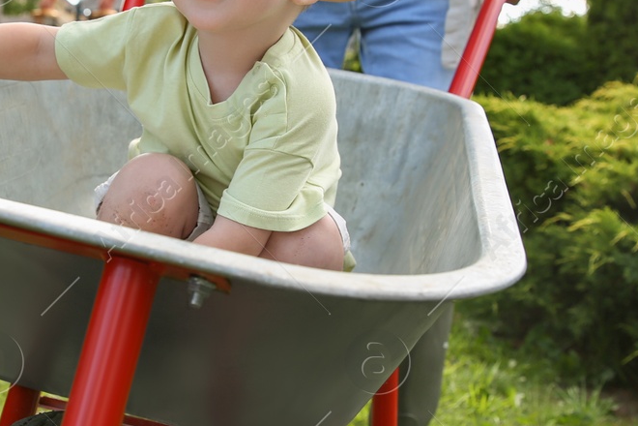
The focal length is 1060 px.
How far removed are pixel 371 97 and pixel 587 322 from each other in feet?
6.29

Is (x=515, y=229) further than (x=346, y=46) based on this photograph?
No

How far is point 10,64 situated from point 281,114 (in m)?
0.39

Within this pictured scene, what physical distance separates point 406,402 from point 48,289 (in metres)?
1.21

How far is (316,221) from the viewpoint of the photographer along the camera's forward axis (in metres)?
1.26

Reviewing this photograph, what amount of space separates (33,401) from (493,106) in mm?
3135

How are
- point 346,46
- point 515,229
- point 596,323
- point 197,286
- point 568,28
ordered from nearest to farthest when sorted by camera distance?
point 197,286
point 515,229
point 346,46
point 596,323
point 568,28

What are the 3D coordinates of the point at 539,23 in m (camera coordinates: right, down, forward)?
(1.38, -1.19, 6.84)

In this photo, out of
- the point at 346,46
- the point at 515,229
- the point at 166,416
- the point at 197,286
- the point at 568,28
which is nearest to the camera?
the point at 197,286

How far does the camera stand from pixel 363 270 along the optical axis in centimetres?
194

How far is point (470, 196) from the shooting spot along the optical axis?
1183mm

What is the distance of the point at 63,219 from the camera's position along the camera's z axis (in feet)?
2.57

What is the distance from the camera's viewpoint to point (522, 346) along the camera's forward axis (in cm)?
376

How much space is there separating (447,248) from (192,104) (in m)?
0.37

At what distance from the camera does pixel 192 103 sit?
4.40 feet

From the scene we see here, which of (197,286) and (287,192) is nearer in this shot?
(197,286)

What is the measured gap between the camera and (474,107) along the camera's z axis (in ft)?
5.12

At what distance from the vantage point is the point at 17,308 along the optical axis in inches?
46.1

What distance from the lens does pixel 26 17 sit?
7.43m

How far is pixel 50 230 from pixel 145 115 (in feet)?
2.01

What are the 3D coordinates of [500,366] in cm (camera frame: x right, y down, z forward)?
(58, 49, 354)

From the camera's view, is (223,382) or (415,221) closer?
(223,382)

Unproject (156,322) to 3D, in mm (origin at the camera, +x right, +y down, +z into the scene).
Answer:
(-170, 114, 1093)
